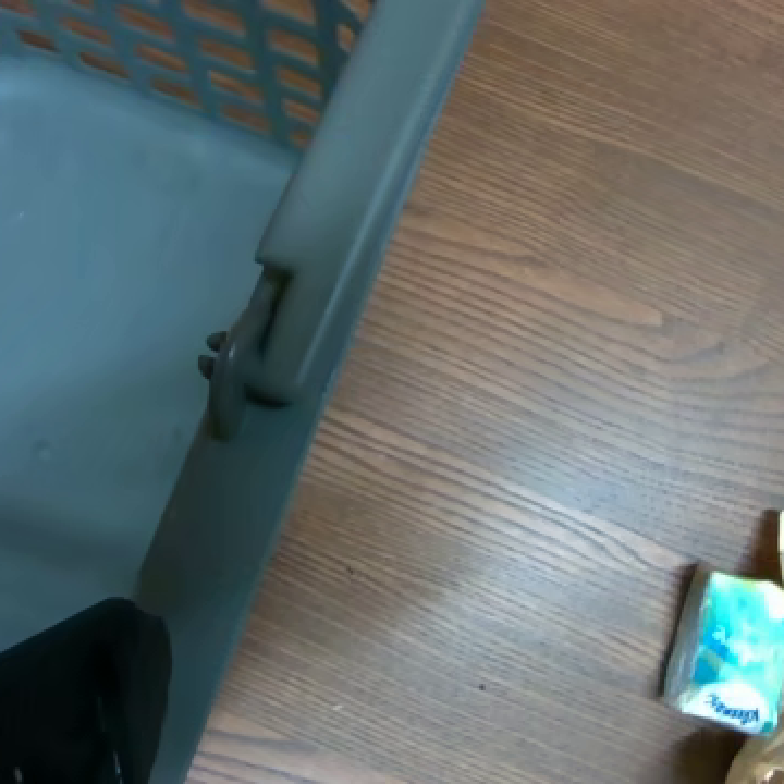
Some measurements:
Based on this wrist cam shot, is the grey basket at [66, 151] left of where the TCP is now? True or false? True
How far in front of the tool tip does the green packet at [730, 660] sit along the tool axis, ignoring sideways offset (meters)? 0.185 m
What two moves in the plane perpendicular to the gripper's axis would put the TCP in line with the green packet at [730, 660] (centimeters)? 11.8 cm to the right / 20.0 cm down
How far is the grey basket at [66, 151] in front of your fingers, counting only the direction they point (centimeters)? 32.6 cm
